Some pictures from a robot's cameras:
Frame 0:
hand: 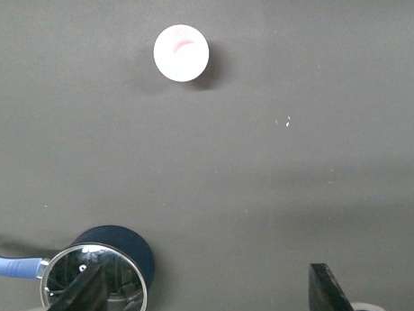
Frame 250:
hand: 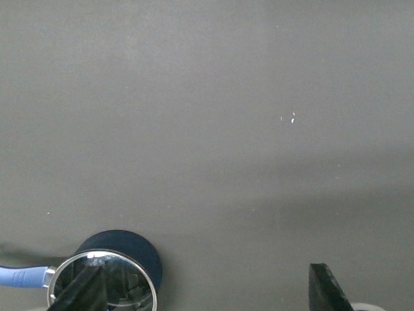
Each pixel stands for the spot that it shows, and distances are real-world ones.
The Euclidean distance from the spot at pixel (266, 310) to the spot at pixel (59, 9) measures 24.4 inches.
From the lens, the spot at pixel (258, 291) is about 25.0 inches away.
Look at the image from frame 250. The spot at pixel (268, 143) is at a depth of 22.6 inches.
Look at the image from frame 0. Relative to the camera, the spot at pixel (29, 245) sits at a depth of 25.9 inches.
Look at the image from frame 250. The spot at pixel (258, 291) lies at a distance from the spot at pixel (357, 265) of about 7.3 inches.
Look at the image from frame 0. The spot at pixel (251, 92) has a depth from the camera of 22.3 inches.
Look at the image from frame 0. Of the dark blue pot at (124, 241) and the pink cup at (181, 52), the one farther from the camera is the dark blue pot.
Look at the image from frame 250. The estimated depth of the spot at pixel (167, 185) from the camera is 23.6 inches.
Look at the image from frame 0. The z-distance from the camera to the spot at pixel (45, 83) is 23.2 inches.
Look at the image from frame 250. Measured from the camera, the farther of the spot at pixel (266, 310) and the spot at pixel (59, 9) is the spot at pixel (266, 310).
